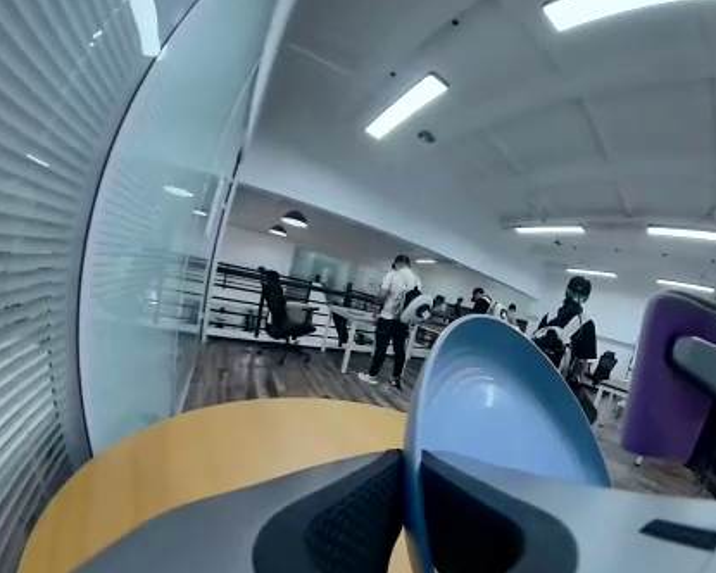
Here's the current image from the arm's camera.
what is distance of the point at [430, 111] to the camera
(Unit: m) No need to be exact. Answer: ~3.1 metres
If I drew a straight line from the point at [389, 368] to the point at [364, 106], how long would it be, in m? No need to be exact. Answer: ~3.7 metres
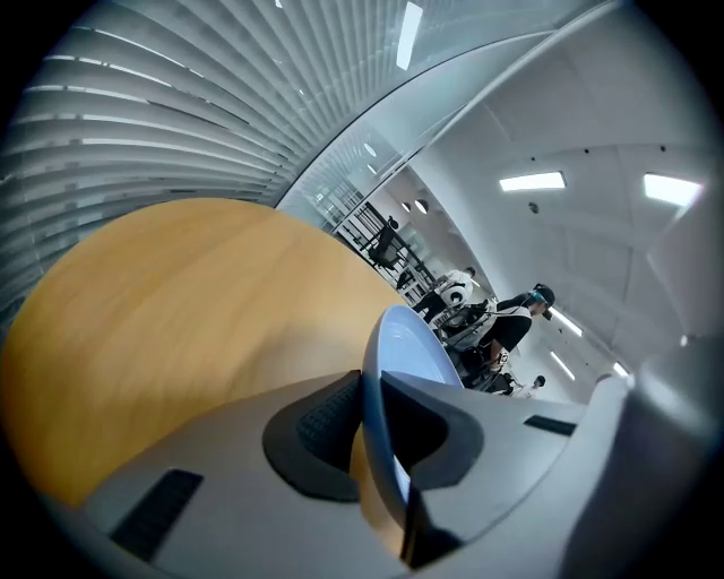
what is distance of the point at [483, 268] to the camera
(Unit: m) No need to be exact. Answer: ~3.7 metres
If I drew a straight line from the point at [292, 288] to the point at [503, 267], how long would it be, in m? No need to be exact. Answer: ~5.1 metres
